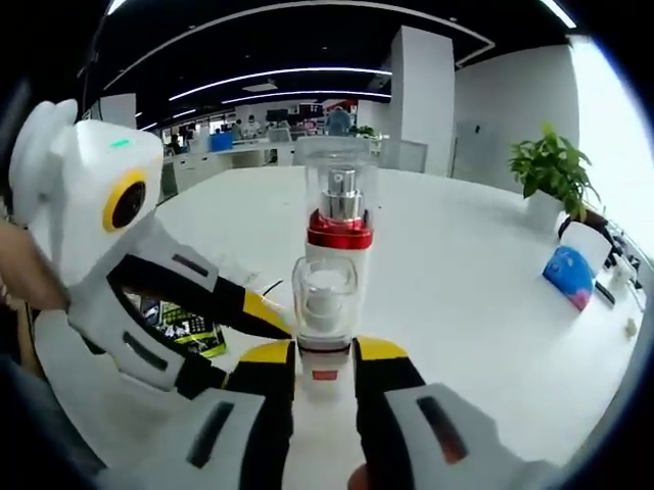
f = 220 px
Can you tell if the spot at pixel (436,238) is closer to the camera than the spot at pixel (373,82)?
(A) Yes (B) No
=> (A) Yes
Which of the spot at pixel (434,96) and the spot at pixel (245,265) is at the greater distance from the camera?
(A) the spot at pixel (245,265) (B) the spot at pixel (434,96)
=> (B) the spot at pixel (434,96)
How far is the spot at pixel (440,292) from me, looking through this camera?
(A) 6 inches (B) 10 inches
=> (B) 10 inches
